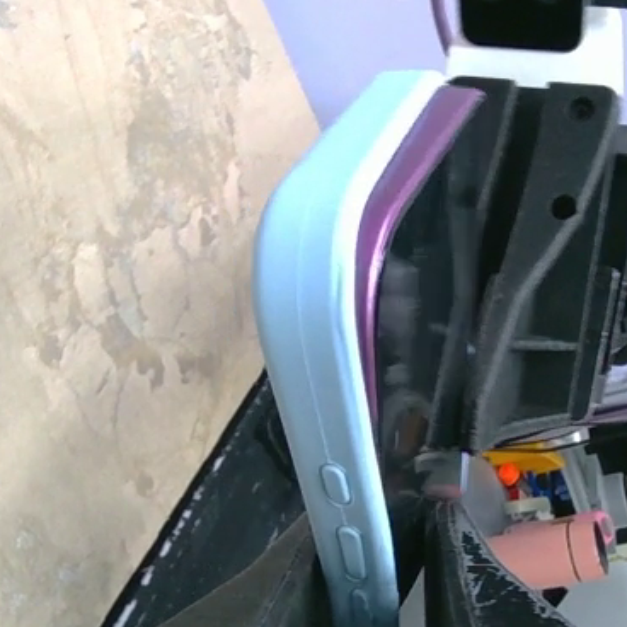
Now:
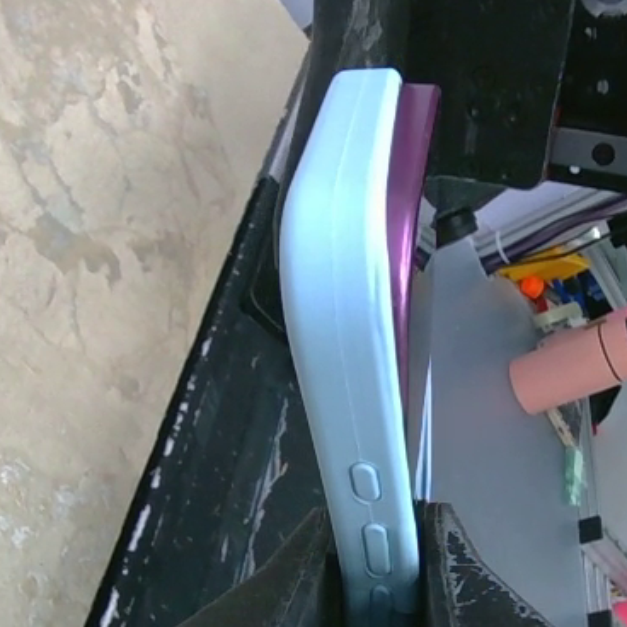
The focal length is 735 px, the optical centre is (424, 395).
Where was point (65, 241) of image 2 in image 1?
[125, 341]
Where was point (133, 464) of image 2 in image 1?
[130, 557]
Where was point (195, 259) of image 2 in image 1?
[226, 382]
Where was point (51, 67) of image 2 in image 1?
[152, 195]
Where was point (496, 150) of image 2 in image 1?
moved
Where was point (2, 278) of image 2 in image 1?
[66, 361]
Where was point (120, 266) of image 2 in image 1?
[163, 373]
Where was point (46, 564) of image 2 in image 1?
out of view
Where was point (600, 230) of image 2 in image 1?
[580, 436]
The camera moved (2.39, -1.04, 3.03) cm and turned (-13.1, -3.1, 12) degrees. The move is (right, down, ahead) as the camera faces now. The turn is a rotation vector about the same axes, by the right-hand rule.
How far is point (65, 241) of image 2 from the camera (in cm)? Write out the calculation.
In image 1: (125, 341)
Lens distortion: small
Without the rotation = (125, 341) rotated by (13.1, 3.1, -12) degrees = (139, 232)
Disparity in x = 139 - 65 = 74 px
Pixels from centre = 139 - 424 = -285 px
Depth = (focal length * move right - pixels from centre * move ahead) / disparity = (735 * 2.39 - (-285) * 3.03) / 74 = (1756.65 - (-863.55)) / 74 = 2620.2 / 74 = 35.4 cm
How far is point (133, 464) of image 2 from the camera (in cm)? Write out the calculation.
In image 1: (130, 557)
Lens distortion: small
Without the rotation = (130, 557) rotated by (13.1, 3.1, -12) degrees = (204, 436)
Disparity in x = 204 - 133 = 71 px
Pixels from centre = 204 - 424 = -220 px
Depth = (focal length * move right - pixels from centre * move ahead) / disparity = (735 * 2.39 - (-220) * 3.03) / 71 = (1756.65 - (-666.6)) / 71 = 2423.25 / 71 = 34.1 cm
